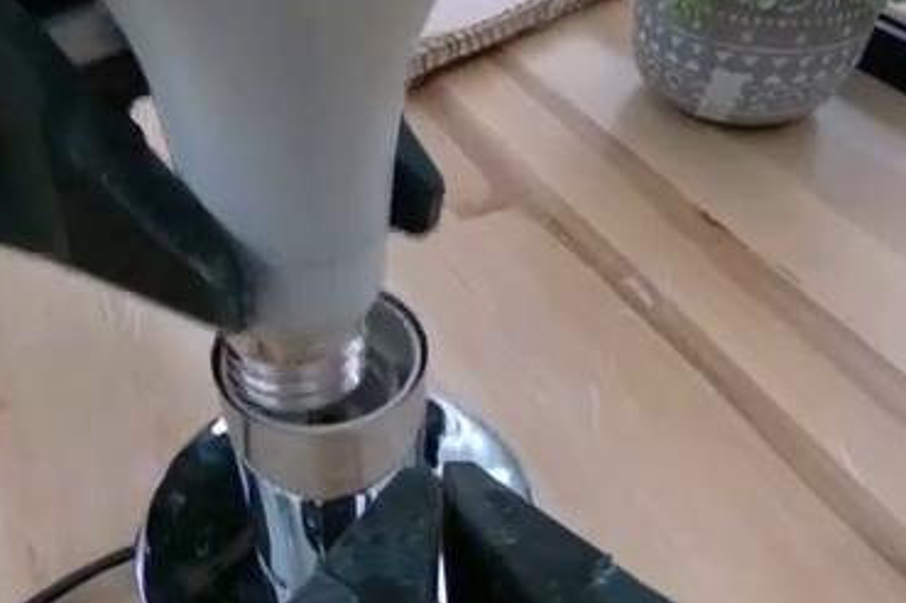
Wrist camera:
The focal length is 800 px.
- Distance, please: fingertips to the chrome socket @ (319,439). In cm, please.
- 3.5 centimeters
